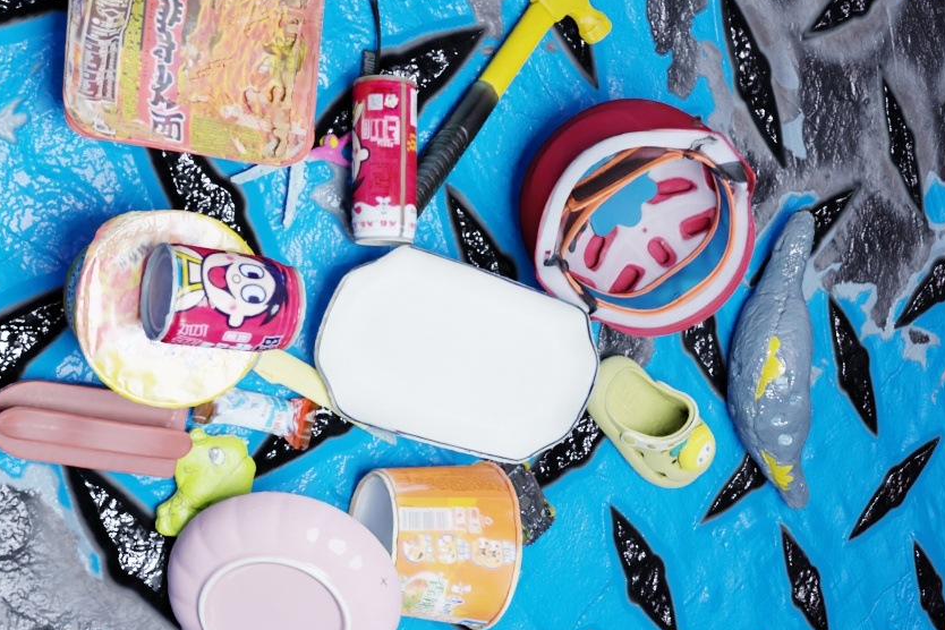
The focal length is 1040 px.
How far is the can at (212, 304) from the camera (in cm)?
69.9
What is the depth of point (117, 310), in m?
0.71
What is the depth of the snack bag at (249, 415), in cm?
86.3
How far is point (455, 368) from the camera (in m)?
0.90
